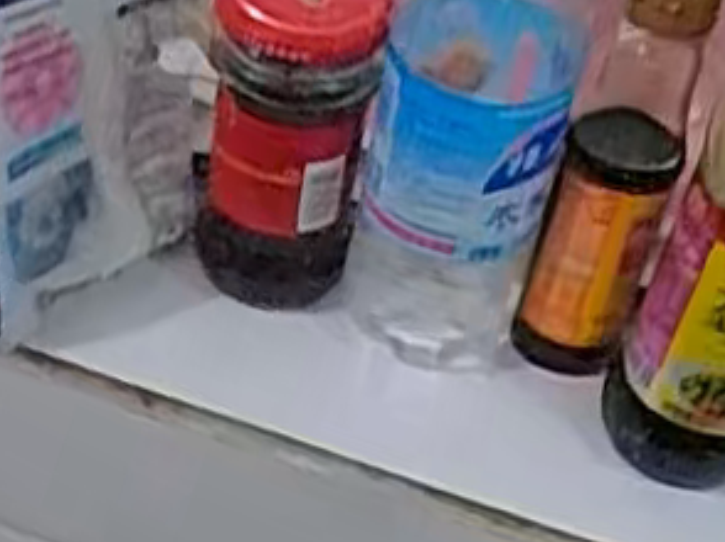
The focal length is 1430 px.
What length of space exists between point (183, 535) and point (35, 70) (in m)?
0.212

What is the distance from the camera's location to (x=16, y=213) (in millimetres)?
521

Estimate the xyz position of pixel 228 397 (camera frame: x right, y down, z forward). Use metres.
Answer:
(-0.052, 0.049, 0.549)

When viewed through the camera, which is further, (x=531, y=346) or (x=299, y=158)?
(x=531, y=346)

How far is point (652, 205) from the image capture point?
0.529 meters

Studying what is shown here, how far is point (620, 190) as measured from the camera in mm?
530

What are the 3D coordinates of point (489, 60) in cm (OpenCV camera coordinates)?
(4.7, -7.9, 54.8)

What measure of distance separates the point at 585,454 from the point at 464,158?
133 mm

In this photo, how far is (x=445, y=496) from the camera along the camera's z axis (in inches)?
21.15

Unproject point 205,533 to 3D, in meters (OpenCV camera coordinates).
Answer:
(-0.066, 0.110, 0.596)

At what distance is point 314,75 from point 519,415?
15.7 centimetres

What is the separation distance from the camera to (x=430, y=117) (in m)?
0.491

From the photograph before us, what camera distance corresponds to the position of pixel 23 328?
1.818 ft

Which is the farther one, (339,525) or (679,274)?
(339,525)

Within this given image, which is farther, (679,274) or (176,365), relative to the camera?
(176,365)

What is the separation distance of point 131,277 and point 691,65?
0.234 metres

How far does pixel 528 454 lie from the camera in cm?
54.9

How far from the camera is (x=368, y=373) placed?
57.0cm

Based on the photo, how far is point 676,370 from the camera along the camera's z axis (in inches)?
20.12

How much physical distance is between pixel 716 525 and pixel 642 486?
0.030 metres

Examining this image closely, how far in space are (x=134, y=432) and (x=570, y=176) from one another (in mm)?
197
